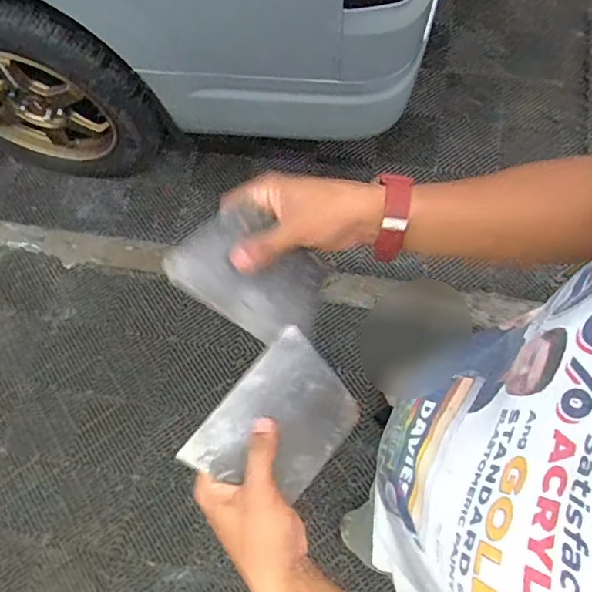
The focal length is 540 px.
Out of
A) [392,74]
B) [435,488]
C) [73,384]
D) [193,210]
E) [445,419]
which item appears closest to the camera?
[435,488]

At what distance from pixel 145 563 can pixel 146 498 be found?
0.16 meters

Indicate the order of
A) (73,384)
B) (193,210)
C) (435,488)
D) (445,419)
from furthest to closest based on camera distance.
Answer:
(193,210) > (73,384) > (445,419) > (435,488)

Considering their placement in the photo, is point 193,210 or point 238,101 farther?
point 193,210

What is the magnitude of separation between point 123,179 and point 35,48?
503mm

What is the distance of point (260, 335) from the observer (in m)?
0.50

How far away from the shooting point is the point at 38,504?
1477mm

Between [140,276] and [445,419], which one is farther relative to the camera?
[140,276]

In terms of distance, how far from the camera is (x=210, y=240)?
0.47 metres

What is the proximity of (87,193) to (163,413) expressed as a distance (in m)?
0.75

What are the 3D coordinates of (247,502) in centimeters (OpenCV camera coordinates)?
(-3.8, 16.2, 42.3)

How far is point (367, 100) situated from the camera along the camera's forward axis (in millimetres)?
1274

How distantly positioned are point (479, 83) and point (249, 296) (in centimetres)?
164.2

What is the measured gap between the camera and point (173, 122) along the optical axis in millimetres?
1478

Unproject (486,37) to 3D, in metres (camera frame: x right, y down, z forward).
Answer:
(0.704, -0.954, 1.988)

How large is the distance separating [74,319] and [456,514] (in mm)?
1515

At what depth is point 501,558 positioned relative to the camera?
0.30 m

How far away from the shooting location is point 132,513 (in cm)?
147.6

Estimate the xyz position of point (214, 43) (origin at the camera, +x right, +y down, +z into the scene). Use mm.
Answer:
(-166, -515, 1099)

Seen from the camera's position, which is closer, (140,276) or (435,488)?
(435,488)

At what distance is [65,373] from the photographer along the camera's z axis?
1.60 metres

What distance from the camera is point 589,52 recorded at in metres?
1.94

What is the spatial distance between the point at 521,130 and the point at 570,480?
6.046 feet
